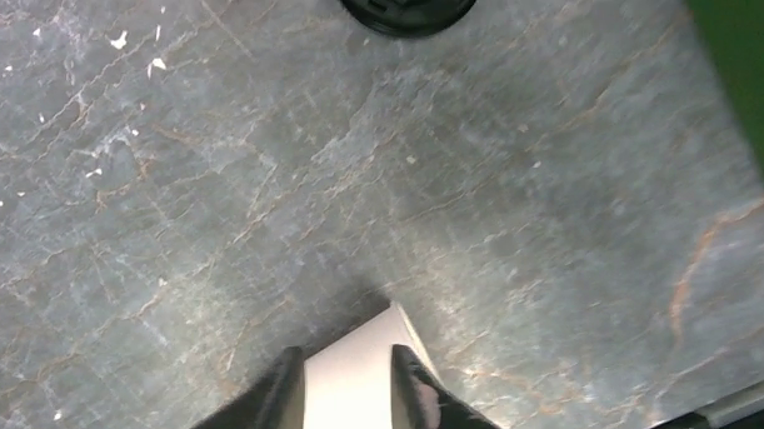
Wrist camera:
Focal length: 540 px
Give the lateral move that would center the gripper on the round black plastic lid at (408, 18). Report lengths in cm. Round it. 3 right
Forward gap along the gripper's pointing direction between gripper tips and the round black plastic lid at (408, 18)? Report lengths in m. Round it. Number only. 0.22
